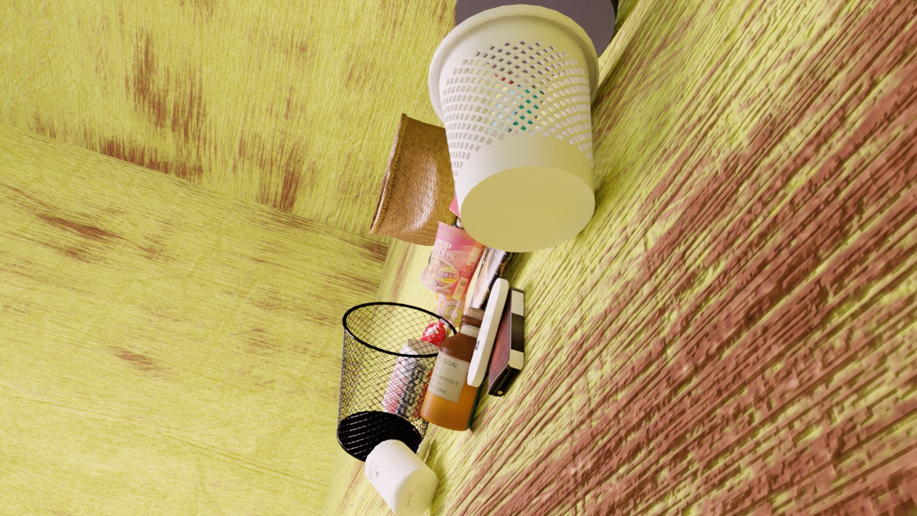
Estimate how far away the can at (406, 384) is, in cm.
118.9
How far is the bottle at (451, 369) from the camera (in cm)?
86.5
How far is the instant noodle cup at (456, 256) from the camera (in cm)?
105.6
